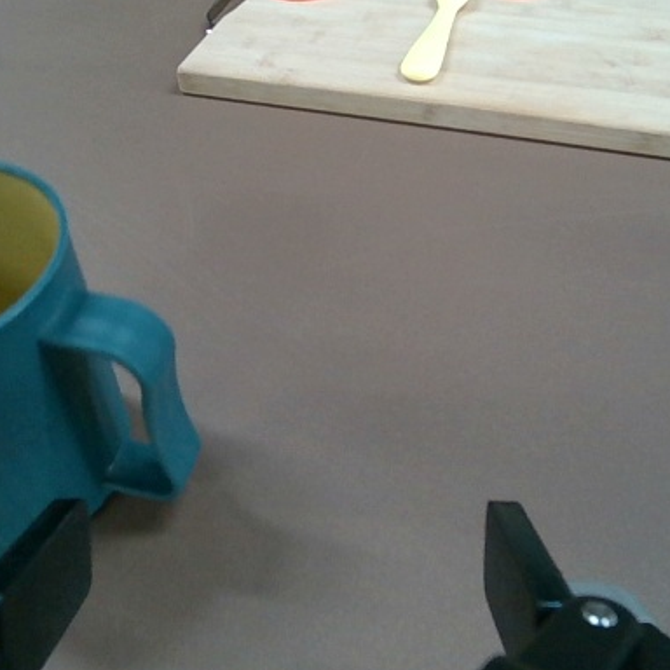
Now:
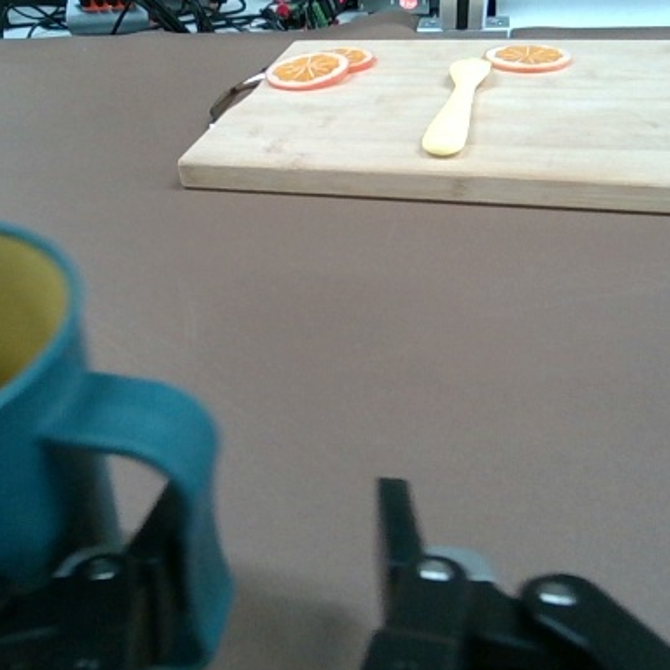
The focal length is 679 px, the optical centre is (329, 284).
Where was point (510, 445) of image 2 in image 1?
[441, 339]
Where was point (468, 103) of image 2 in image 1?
[448, 28]
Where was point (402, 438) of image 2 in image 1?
[358, 329]
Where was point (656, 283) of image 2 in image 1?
[583, 213]
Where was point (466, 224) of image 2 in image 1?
[432, 147]
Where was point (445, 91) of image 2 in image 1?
[429, 12]
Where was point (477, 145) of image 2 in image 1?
[450, 73]
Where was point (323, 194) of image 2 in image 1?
[308, 109]
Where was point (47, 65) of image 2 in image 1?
out of view
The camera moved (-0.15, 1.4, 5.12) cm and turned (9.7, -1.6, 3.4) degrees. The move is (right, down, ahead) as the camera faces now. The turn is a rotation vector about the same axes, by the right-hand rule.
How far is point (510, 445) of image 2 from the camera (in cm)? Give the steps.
In image 1: (441, 339)
Lens distortion: small
Corrected for the turn = (441, 339) rotated by (-9.7, 1.6, -3.4) degrees = (471, 450)
Parallax in x = 471 − 510 = -39 px
Pixels from centre = 471 − 329 = 142 px
Depth = (focal length × move right − pixels from centre × move ahead) ÷ parallax = (679 × (-0.15) − 142 × 5.12) ÷ (-39) = (-101.85 − 727.04) ÷ (-39) = -828.89 ÷ (-39) = 21.3 cm
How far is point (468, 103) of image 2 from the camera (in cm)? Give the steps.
In image 1: (448, 28)
Lens distortion: small
Corrected for the turn = (448, 28) rotated by (-9.7, 1.6, -3.4) degrees = (450, 145)
Parallax in y = 145 − 103 = 42 px
Pixels from centre = 145 − 284 = -139 px
Depth = (focal length × move down − pixels from centre × move ahead) ÷ parallax = (679 × 1.4 − (-139) × 5.12) ÷ 42 = (950.6 − (-711.68)) ÷ 42 = 1662.28 ÷ 42 = 39.6 cm
